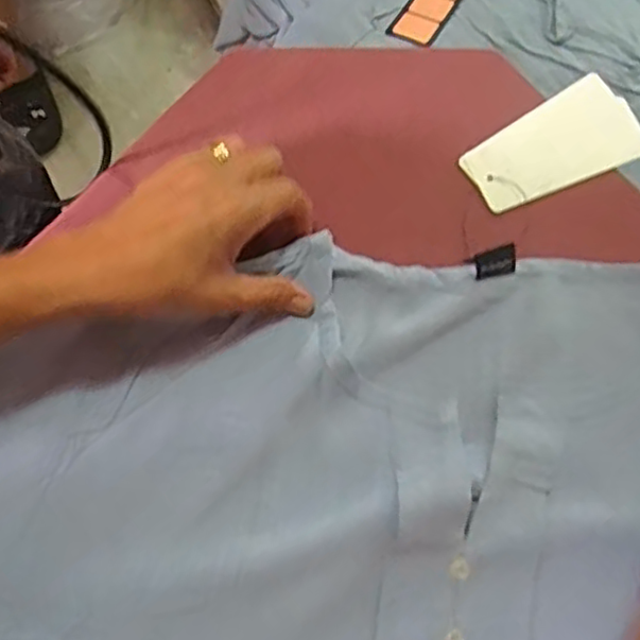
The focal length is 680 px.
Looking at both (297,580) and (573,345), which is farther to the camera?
(573,345)

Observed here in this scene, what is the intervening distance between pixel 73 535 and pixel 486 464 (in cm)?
22.2

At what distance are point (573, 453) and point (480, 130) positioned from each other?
21.3 cm

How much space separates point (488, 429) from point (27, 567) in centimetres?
25.5

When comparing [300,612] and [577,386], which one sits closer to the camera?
[300,612]

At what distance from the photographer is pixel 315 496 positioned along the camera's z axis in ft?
1.205

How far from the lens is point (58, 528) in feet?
1.176

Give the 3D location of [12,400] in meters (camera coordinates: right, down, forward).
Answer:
(-0.174, 0.046, 0.389)

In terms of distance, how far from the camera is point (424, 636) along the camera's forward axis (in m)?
0.347

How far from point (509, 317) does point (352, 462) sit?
12.5 cm

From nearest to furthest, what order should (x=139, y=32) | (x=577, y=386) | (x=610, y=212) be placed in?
(x=577, y=386) < (x=610, y=212) < (x=139, y=32)

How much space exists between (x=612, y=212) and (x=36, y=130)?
45.89 inches

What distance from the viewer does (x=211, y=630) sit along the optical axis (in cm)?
34.5

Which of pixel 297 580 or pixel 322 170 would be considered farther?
pixel 322 170

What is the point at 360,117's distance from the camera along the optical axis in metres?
0.449

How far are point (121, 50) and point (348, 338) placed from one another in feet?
4.377

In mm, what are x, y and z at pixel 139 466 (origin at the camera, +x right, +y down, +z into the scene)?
(-98, 80, 372)

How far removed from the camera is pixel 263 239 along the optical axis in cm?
40.3

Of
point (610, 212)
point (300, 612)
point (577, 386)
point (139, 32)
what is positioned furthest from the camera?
point (139, 32)

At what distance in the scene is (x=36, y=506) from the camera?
0.362 meters

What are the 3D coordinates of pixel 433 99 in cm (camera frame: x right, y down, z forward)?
(7.5, -14.6, 45.2)

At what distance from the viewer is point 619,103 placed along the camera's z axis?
17.70 inches

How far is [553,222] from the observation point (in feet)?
1.412
